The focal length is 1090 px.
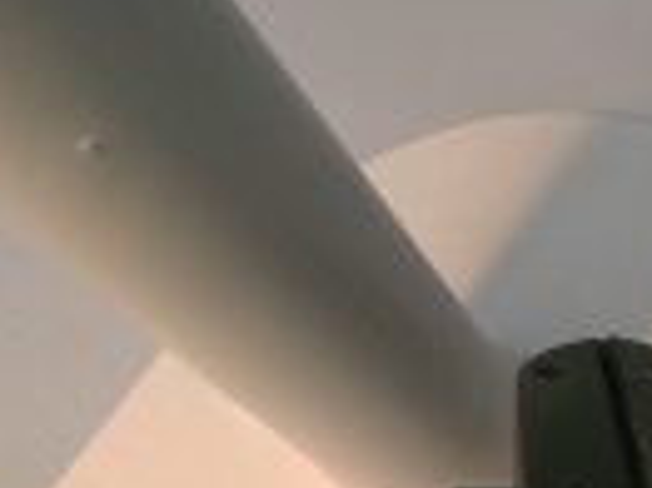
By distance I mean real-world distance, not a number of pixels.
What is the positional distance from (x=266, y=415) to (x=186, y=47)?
0.041m

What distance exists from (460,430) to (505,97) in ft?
0.373

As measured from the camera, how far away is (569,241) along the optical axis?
0.133 meters

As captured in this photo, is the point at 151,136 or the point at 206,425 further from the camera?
the point at 206,425

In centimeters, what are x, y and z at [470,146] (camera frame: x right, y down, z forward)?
(2.0, -1.3, 15.0)

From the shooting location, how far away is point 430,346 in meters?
0.096

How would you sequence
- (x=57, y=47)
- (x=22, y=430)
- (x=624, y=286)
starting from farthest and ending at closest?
(x=22, y=430), (x=624, y=286), (x=57, y=47)

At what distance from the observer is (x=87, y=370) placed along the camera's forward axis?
0.207 metres

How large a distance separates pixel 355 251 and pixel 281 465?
0.183 feet

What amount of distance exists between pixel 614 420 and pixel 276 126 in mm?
35

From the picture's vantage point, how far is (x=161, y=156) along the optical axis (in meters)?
0.073

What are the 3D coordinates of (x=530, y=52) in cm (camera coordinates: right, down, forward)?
(3.7, -3.4, 19.5)

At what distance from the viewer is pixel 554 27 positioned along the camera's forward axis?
7.70 inches

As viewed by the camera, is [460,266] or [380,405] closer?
[380,405]

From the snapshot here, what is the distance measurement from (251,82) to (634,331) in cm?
6.5

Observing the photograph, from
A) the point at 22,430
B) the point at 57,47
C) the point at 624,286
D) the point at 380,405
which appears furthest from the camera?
the point at 22,430

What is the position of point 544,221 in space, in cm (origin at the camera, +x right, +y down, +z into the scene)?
(2.8, -0.3, 13.7)

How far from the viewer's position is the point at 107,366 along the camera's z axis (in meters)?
0.205

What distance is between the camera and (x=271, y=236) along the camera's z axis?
3.20 inches

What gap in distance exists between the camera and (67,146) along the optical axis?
7.0cm

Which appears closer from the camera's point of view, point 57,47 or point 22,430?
point 57,47

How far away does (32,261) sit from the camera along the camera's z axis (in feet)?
0.760
